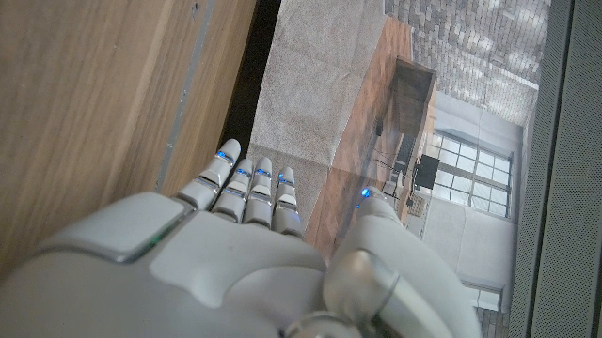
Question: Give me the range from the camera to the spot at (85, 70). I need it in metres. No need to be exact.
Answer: 0.12 m.

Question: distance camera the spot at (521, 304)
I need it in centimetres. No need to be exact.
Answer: 59 cm.

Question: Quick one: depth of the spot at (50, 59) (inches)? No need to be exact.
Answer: 4 in.

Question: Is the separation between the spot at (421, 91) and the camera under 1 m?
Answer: Yes.

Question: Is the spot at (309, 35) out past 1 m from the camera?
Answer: No.

